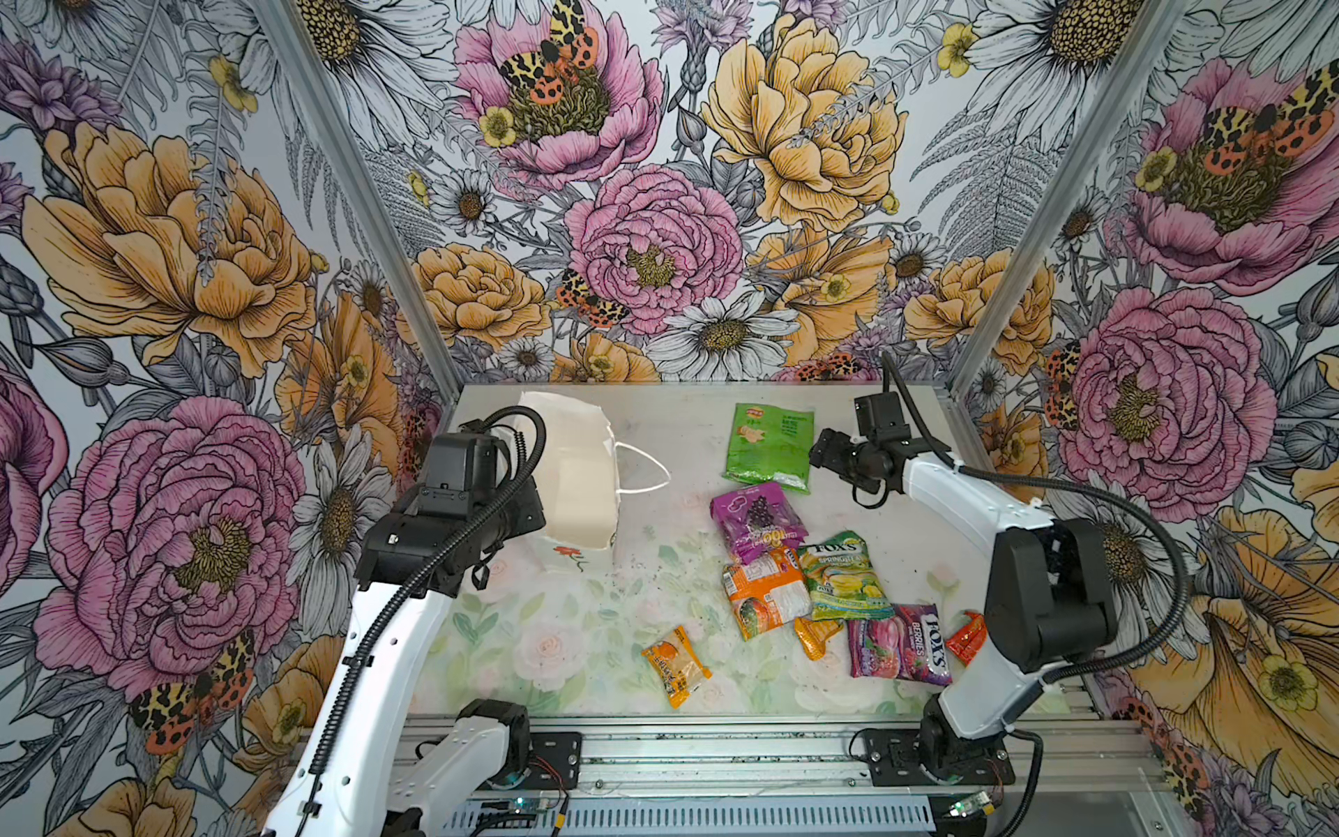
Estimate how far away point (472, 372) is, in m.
1.239
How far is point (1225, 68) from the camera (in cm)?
66.4
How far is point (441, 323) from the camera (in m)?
1.129
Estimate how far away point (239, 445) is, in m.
0.664
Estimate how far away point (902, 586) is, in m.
0.927
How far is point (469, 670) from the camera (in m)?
0.831
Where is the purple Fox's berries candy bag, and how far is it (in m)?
(910, 643), 0.830 m
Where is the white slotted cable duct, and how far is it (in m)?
(880, 817), 0.719 m
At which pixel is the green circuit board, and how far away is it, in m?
(980, 802), 0.725 m
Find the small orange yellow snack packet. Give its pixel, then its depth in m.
(674, 660), 0.831 m
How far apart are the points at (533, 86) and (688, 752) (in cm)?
101.6
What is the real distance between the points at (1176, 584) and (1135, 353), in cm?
49.9
